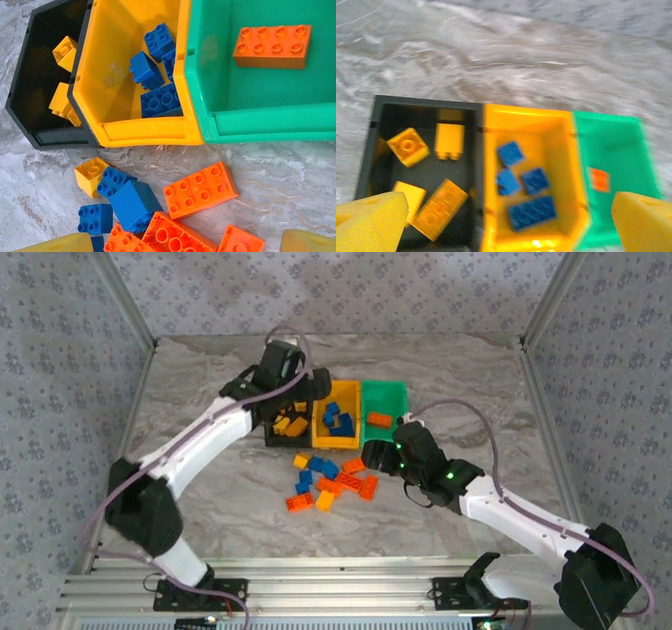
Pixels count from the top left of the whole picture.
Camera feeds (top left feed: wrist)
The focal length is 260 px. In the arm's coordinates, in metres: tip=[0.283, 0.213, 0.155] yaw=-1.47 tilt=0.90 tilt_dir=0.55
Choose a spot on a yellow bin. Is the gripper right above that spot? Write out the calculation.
Yellow bin: at (114, 69)
Spot straight below the gripper: (266, 238)
Offset right in the picture ≈ -0.133 m
Offset up in the picture ≈ 0.181 m
Picture right, in the arm's axes = (cos(yaw), sin(yaw)) = (cos(-1.47), sin(-1.47)) = (0.101, -0.995)
Picture up, in the arm's axes = (-sin(yaw), cos(yaw)) = (0.995, 0.101)
Move = offset right × picture right + offset up × picture up = -0.133 × (0.101, -0.995) + 0.181 × (0.995, 0.101) = (0.167, 0.151) m
Target = tip + move = (0.283, 0.213) + (0.167, 0.151) = (0.450, 0.364) m
Length of the move = √(0.167² + 0.151²) = 0.225 m
Lined up (within 0.02 m)? 0.225 ≥ 0.02, so no
